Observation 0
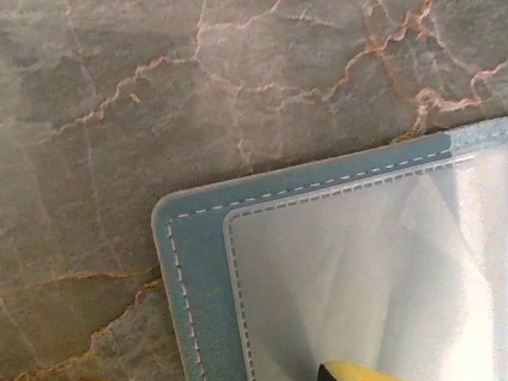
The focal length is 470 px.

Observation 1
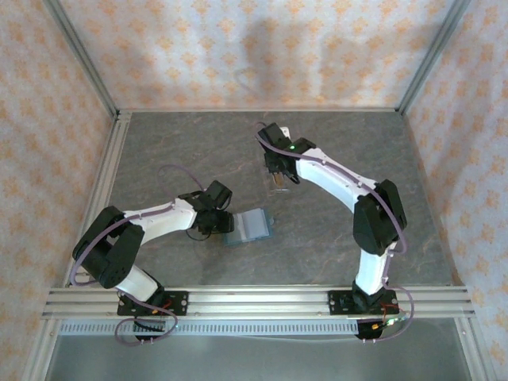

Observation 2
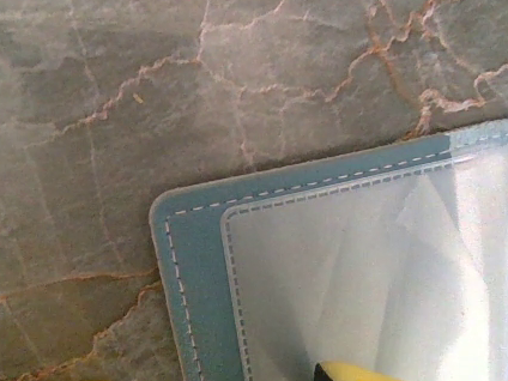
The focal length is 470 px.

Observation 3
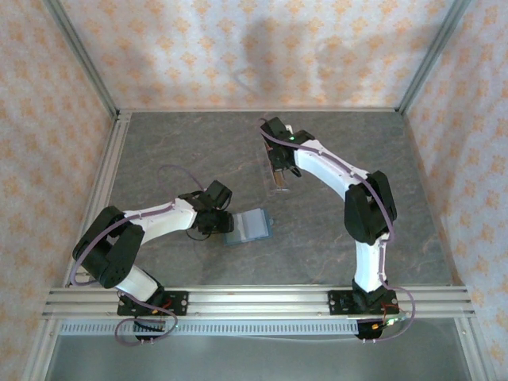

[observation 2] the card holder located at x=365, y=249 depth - 97 mm.
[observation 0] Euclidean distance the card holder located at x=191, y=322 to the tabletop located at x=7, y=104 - 52 mm.
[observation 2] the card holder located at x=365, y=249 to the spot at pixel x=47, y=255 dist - 62 mm.
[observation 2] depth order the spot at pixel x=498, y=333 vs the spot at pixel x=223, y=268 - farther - The spot at pixel x=498, y=333.
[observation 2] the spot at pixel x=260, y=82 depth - 86 mm.
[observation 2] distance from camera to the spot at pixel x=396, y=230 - 99 mm.
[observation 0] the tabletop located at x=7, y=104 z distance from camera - 75 mm.
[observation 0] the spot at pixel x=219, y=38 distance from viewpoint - 83 mm.
